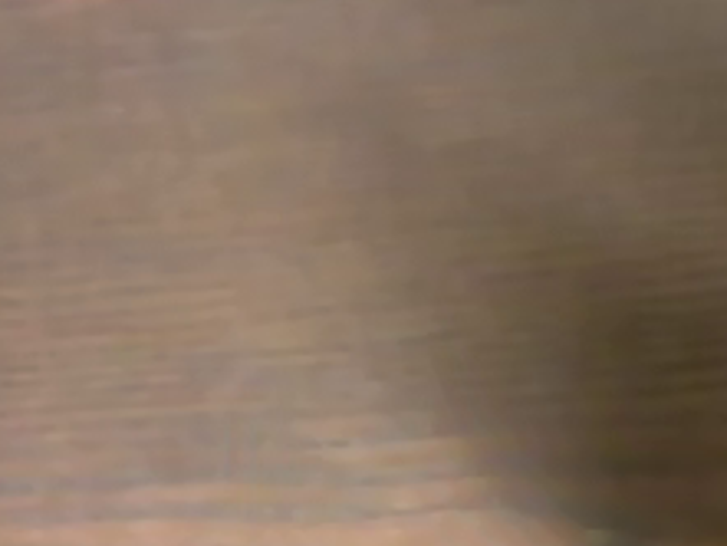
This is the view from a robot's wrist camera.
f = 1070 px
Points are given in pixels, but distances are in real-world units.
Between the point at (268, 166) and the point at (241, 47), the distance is 1.6 inches.
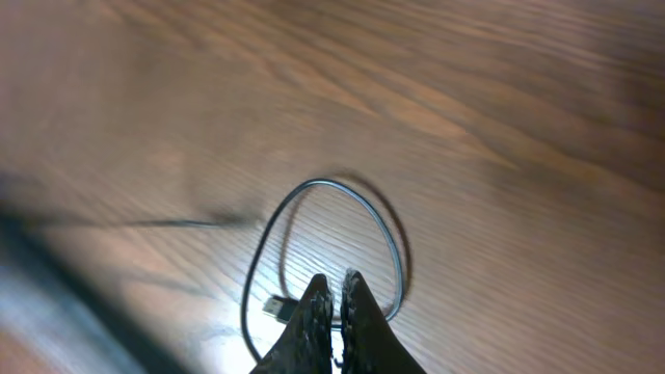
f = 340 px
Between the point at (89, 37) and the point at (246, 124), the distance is 8.1 inches.
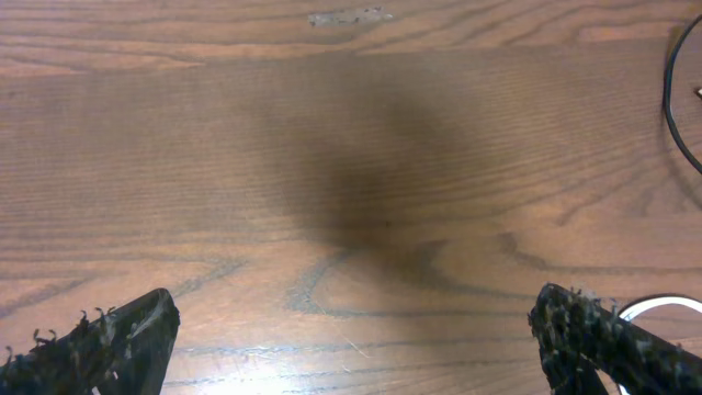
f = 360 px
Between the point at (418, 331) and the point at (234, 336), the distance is 5.3 inches.
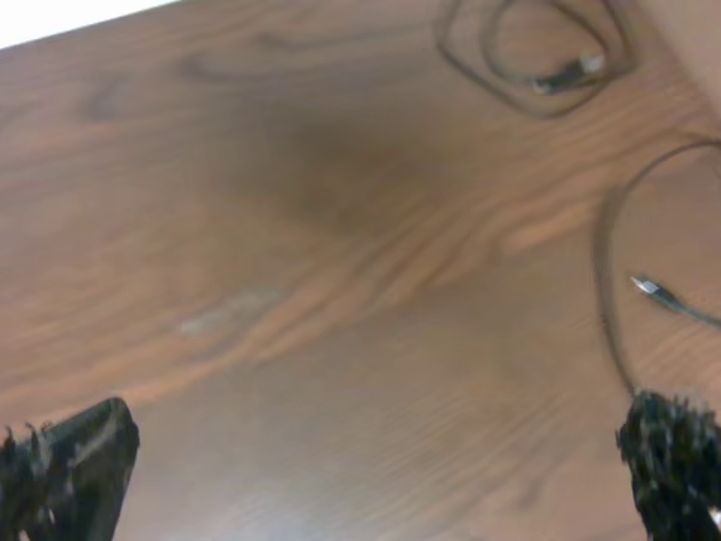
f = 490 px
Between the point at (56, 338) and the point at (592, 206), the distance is 17.9 inches.
